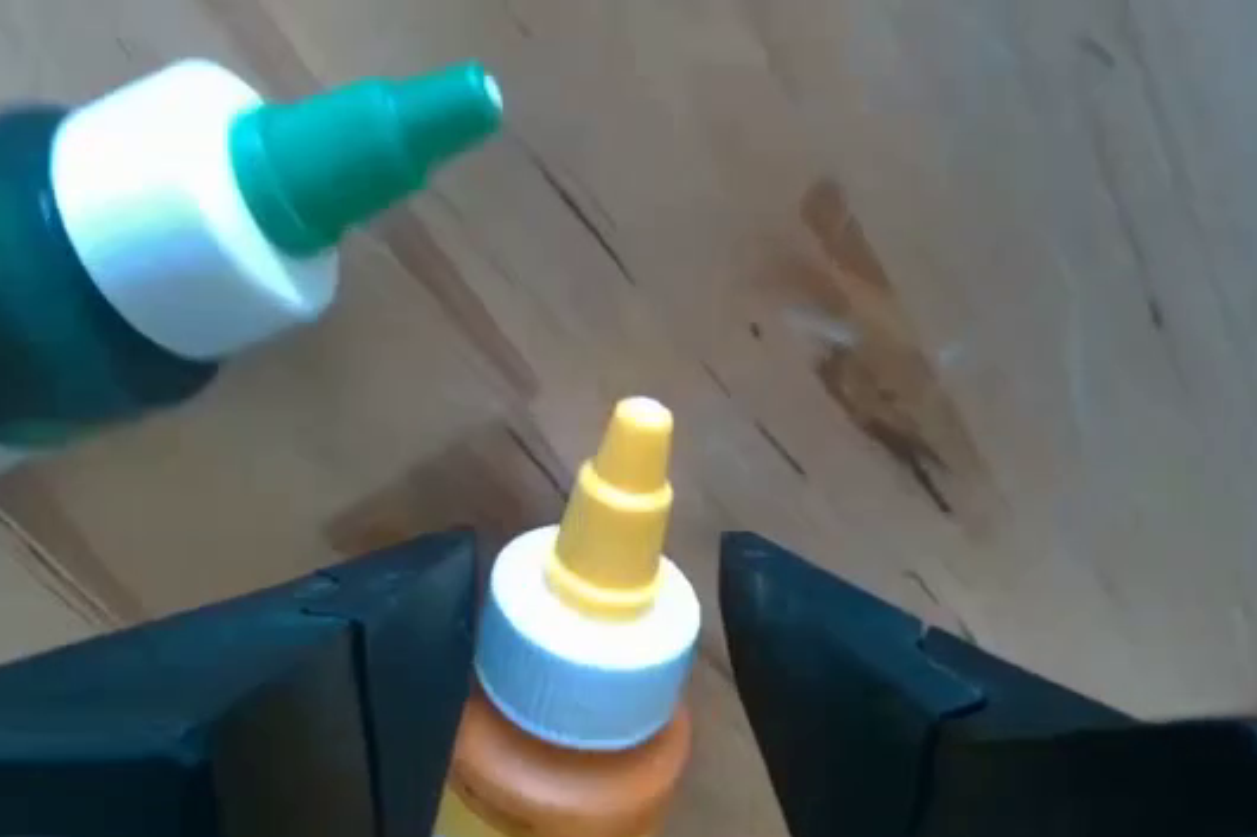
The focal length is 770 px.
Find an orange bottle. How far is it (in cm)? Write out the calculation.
Location: (572, 750)
Edge pixels: (485, 613), (691, 658)
Apparent span = sqrt((691 - 485)^2 + (658 - 613)^2) = 211 px
Real span: about 2.5 cm
Depth = focal length * real span / apparent span = 770 * 2.5 / 211 = 9.1 cm
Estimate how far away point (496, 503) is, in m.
0.119
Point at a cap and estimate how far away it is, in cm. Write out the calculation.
Location: (594, 608)
Edge pixels: (563, 746), (640, 398)
Apparent span = sqrt((640 - 563)^2 + (746 - 398)^2) = 356 px
Real span: about 4.2 cm
Depth = focal length * real span / apparent span = 770 * 4.2 / 356 = 9.1 cm
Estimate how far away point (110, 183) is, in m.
0.074
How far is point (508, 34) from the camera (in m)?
0.089
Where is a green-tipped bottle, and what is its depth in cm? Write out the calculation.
Location: (17, 288)
Edge pixels: (45, 110), (164, 404)
Apparent span = sqrt((164 - 45)^2 + (404 - 110)^2) = 317 px
Real span: about 3.3 cm
Depth = focal length * real span / apparent span = 770 * 3.3 / 317 = 8.0 cm
